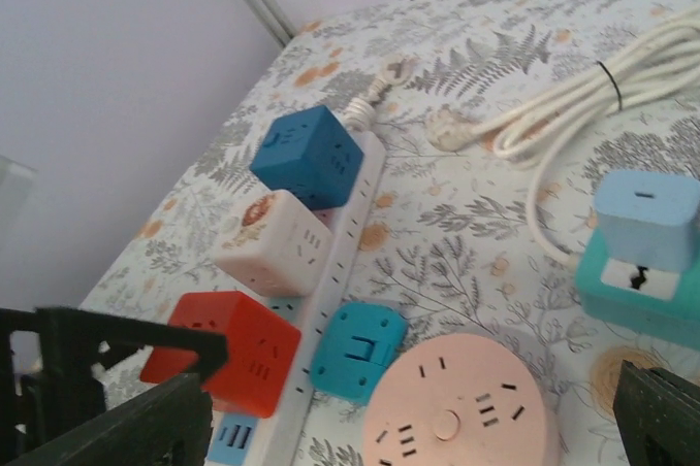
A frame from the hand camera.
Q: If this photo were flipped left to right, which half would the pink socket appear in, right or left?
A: left
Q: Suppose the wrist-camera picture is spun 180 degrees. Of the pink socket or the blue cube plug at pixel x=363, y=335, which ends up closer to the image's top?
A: the pink socket
